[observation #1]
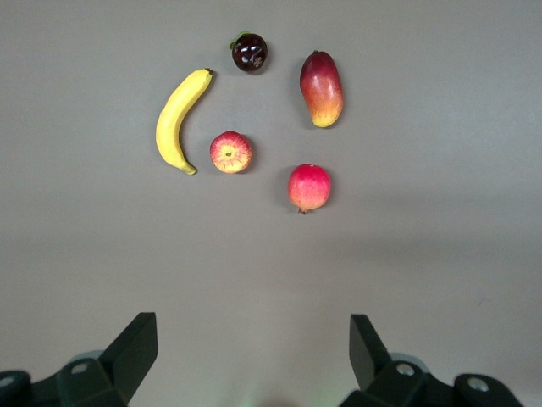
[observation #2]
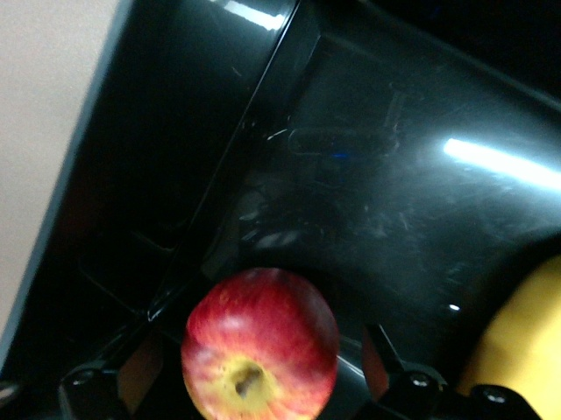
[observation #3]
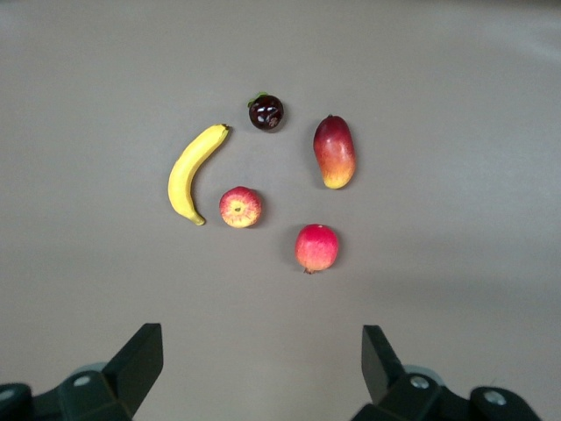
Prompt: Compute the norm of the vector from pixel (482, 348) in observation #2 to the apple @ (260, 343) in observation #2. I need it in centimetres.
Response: 11.0 centimeters.

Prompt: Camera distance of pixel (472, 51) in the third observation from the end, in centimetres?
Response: 55.5 centimeters.

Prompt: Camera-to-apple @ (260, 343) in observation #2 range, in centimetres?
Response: 13.2 centimeters.

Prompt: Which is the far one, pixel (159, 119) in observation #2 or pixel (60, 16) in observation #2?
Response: Pixel (60, 16) in observation #2.

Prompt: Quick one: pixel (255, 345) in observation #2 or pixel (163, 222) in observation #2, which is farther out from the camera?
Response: Pixel (163, 222) in observation #2.

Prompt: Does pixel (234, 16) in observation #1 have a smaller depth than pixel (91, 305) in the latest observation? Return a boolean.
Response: True

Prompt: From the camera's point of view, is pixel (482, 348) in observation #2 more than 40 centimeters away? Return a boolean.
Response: False

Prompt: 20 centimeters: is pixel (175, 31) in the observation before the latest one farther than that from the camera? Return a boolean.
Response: False

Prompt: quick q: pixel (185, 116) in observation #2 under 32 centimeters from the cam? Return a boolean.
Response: True

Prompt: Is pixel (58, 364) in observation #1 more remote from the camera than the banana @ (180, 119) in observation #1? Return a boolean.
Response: True

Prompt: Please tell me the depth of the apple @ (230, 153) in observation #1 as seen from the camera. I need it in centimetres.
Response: 55.9 centimeters.

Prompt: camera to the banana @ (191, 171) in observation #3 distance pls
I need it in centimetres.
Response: 61.5 centimeters.

